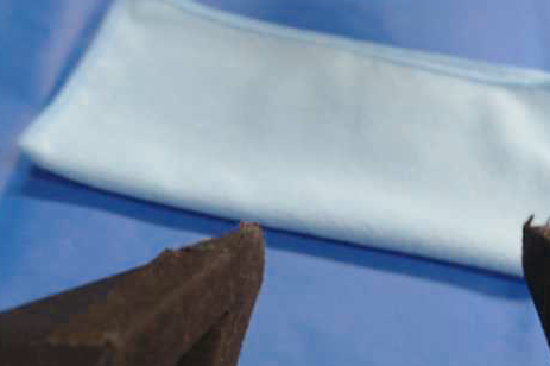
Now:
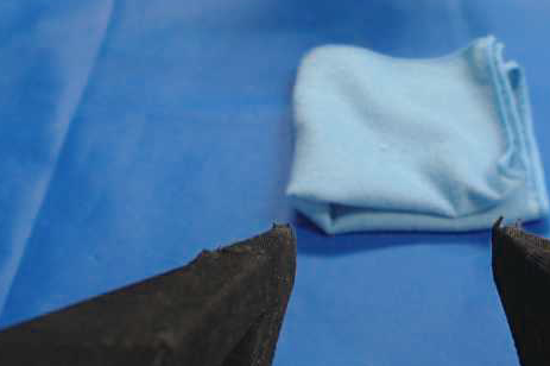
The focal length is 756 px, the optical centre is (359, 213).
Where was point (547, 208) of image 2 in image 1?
out of view
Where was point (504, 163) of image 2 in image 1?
out of view
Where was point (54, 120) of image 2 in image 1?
[48, 71]
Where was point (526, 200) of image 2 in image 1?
out of view
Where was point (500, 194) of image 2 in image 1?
out of view
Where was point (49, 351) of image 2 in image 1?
on the gripper
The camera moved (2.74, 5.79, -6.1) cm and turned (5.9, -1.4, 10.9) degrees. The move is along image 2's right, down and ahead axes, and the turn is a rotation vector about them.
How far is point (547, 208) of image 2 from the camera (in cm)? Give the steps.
Match in image 1: out of view, so can't triangulate
Estimated depth ≈ 41.1 cm
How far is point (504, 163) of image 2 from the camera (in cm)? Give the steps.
Match in image 1: out of view, so can't triangulate
Estimated depth ≈ 42.5 cm
